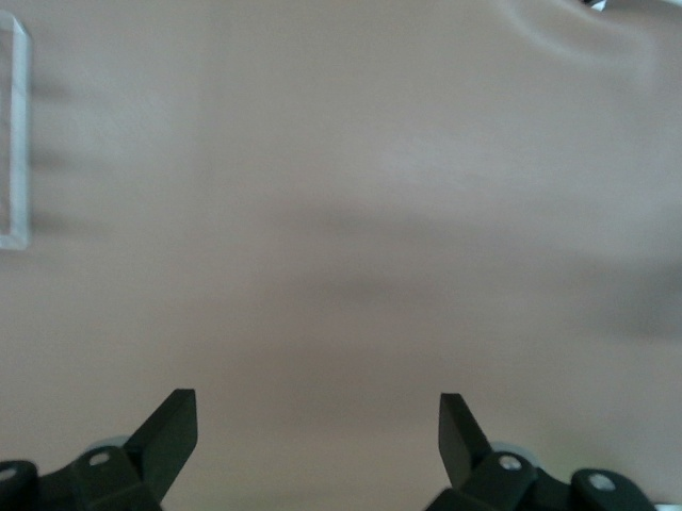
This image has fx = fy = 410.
Guess how far the spot at (x=325, y=226) is from the lens. Roughly is fine.
Answer: ~55 cm
Which sits closer to the camera, the spot at (x=81, y=465) or the spot at (x=77, y=69), in this frame?
Answer: The spot at (x=81, y=465)
I need to know which of the spot at (x=217, y=71) and the spot at (x=595, y=300) is farther from the camera.
Answer: The spot at (x=595, y=300)
depth of the spot at (x=482, y=212)
Roughly is fine.
Answer: ~62 cm
Camera distance of the spot at (x=212, y=250)? Roughly is fine.
Answer: ~52 cm
what's the real distance the spot at (x=212, y=250) to the spot at (x=482, y=212)
Roughly is fine.
Answer: ~39 cm
